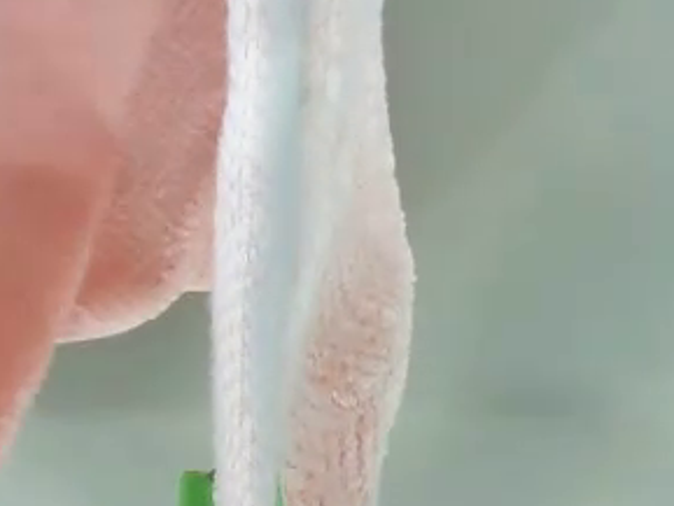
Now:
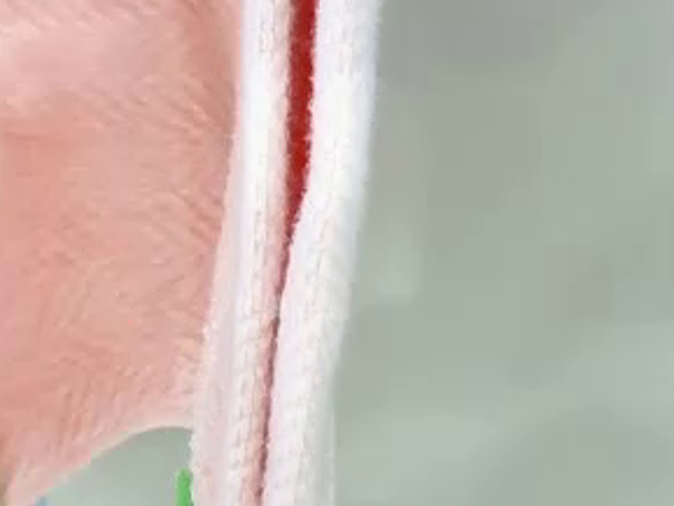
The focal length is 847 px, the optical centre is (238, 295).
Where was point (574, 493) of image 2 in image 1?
[500, 469]
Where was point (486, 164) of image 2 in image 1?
[392, 144]
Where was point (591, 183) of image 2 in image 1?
[500, 159]
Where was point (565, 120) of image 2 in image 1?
[471, 96]
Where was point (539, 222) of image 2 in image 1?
[449, 201]
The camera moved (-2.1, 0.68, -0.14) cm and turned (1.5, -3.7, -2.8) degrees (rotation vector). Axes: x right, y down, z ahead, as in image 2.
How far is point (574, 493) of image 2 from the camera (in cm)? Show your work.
In image 1: (500, 469)
Lens distortion: too large to triangulate
Depth by eye ≈ 49.5 cm
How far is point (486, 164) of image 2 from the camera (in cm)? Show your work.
In image 1: (392, 144)
Lens distortion: too large to triangulate
Depth by eye ≈ 47.3 cm
